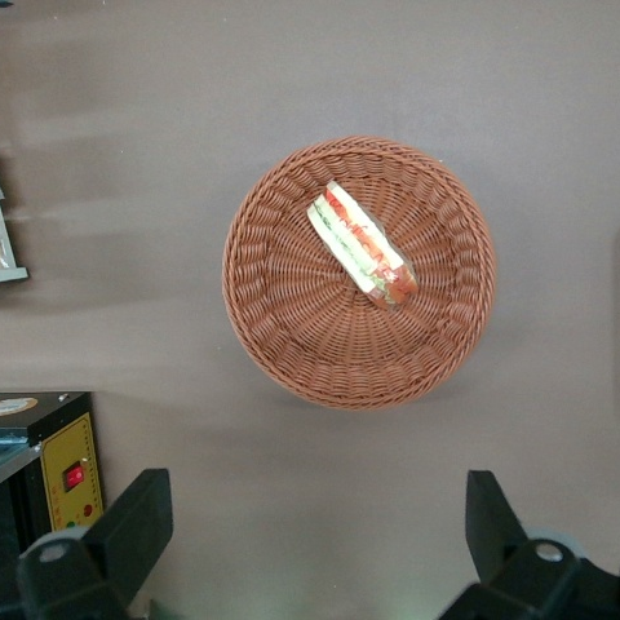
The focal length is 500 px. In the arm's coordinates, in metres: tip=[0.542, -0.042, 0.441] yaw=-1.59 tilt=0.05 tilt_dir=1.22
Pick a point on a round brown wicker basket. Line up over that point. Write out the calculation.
Round brown wicker basket: pixel (344, 351)
Where the gripper would land: (365, 307)
Gap right in the picture ≈ -0.025 m
Gap up in the picture ≈ -0.053 m
Picture right, in the arm's axes = (cos(yaw), sin(yaw)) = (cos(-1.59), sin(-1.59)) = (-0.019, -1.000)
Picture up, in the arm's axes = (-sin(yaw), cos(yaw)) = (1.000, -0.019)
Move = gap right × picture right + gap up × picture up = -0.025 × (-0.019, -1.000) + (-0.053) × (1.000, -0.019) = (-0.053, 0.026) m
Target = tip + move = (0.542, -0.042) + (-0.053, 0.026) = (0.489, -0.016) m
Distance to move = √((-0.053)² + 0.026²) = 0.059 m
Lined up to begin with (within 0.02 m)? 0.059 ≥ 0.02, so no
